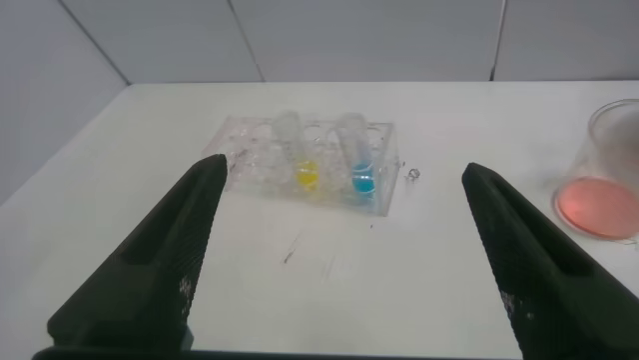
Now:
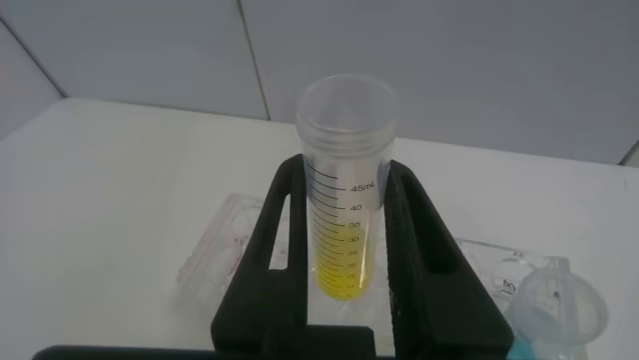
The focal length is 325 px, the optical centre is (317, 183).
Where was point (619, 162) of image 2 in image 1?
[489, 78]
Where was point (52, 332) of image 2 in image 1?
[142, 206]
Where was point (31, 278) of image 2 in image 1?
[127, 184]
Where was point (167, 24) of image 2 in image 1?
[187, 24]
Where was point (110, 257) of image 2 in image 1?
[168, 169]
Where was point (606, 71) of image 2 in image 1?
[450, 16]
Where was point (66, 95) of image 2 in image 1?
[130, 83]
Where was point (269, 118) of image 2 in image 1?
[263, 80]
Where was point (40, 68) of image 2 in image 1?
[113, 66]
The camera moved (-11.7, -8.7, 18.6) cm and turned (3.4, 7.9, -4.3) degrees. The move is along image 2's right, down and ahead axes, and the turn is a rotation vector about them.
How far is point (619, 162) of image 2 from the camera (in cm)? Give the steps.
Same point in image 1: (489, 78)
Lens distortion: small
With the camera's turn undone = (489, 78) rotated by (-3.4, -7.9, 4.3) degrees = (439, 115)
Disparity in x = 439 - 619 = -180 px
Pixels from centre = 439 - 317 = 122 px
Depth = (focal length · move right - pixels from centre · move ahead) / disparity = (325 · (-11.7) - 122 · 18.6) / (-180) = (-3802.5 - 2269.2) / (-180) = -6071.7 / (-180) = 33.7 cm
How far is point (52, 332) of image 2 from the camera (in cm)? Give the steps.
Same point in image 1: (142, 206)
Lens distortion: small
With the camera's turn undone = (142, 206) rotated by (-3.4, -7.9, 4.3) degrees = (76, 212)
Disparity in y = 212 - 332 = -120 px
Pixels from centre = 212 - 183 = 29 px
Depth = (focal length · move down - pixels from centre · move ahead) / disparity = (325 · (-8.7) - 29 · 18.6) / (-120) = (-2827.5 - 539.4) / (-120) = -3366.9 / (-120) = 28.1 cm
